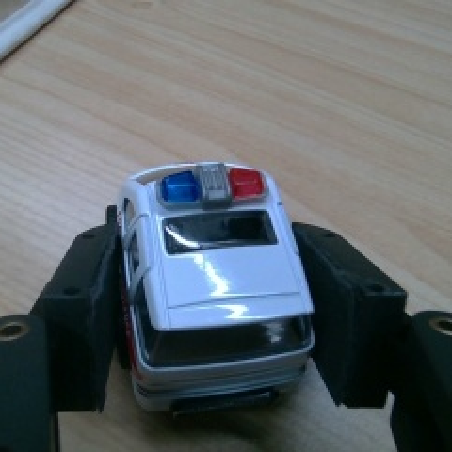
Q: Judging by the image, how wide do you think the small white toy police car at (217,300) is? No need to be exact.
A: That'd be about 3 centimetres.
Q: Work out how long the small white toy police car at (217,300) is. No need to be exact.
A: Around 5 centimetres, longest side.
